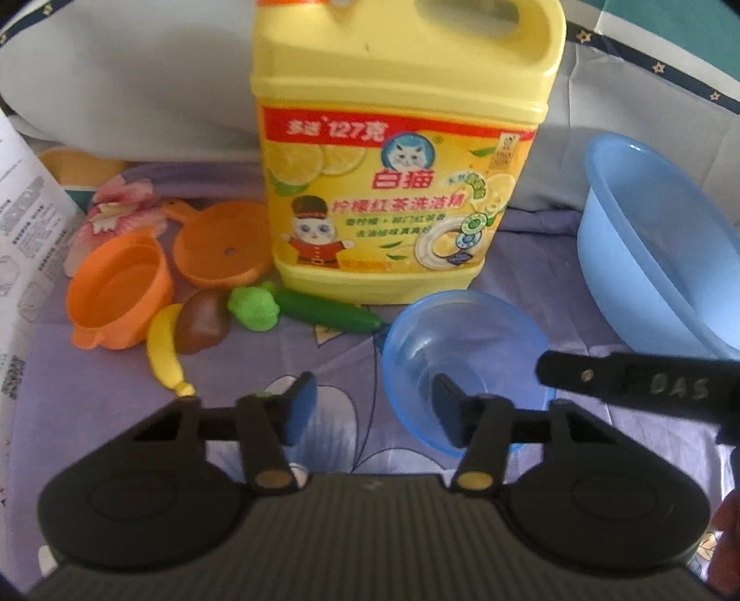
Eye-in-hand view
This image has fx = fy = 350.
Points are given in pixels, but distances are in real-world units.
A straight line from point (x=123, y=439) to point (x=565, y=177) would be 38.4 centimetres long.
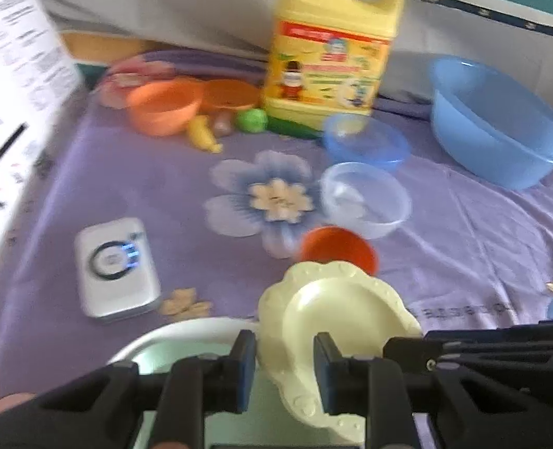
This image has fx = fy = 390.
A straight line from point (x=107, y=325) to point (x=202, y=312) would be 7.8 centimetres long.
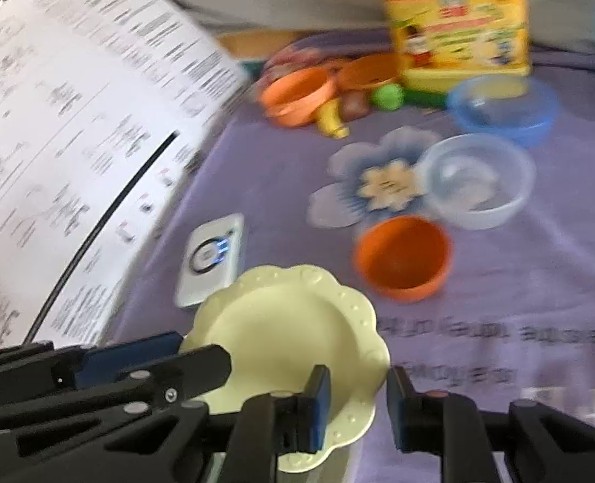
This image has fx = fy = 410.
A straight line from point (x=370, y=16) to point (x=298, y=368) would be 49.0 centimetres long.
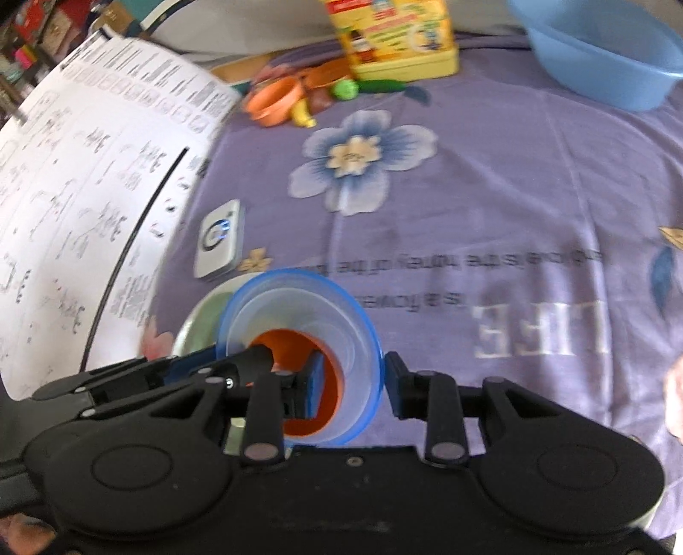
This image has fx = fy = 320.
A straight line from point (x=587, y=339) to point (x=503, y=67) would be 37.3 centimetres long.
